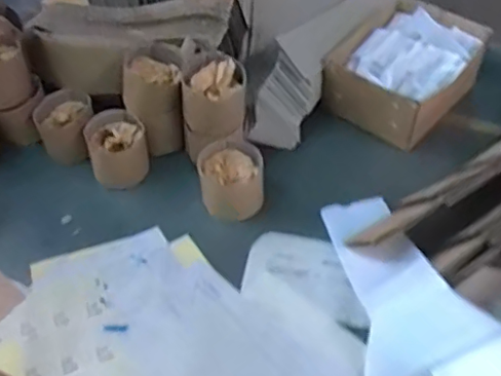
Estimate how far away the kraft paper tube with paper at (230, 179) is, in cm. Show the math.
Edges: (231, 138), (231, 221)
True size ≈ 10.9 cm
Size in the image = 221 - 138 = 83 px
Focal length ≈ 600 px
Distance from the camera = focal length · true size / size in the image = 600 · 10.9 / 83 = 78.8 cm
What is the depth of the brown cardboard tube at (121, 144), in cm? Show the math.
Edges: (117, 108), (117, 189)
True size ≈ 11.3 cm
Size in the image = 189 - 108 = 81 px
Distance from the camera = focal length · true size / size in the image = 600 · 11.3 / 81 = 83.7 cm
